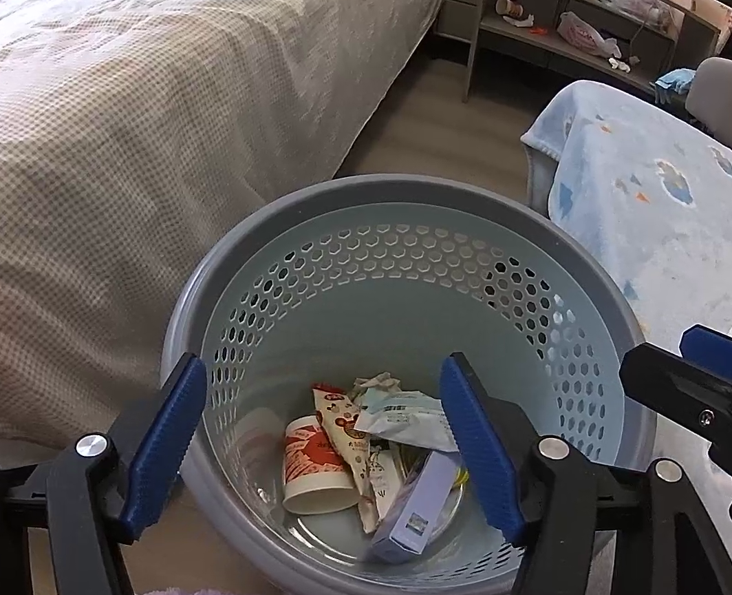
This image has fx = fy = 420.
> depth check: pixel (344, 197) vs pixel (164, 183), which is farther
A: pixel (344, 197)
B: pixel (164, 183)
B: pixel (164, 183)
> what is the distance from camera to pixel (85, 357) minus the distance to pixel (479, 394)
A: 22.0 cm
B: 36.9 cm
A: 22.0 cm
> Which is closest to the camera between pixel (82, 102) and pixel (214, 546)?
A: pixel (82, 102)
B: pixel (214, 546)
A: pixel (82, 102)
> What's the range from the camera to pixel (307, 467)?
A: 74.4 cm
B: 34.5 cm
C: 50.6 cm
B: 34.5 cm
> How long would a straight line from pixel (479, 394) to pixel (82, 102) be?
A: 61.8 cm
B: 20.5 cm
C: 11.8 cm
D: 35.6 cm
D: 35.6 cm
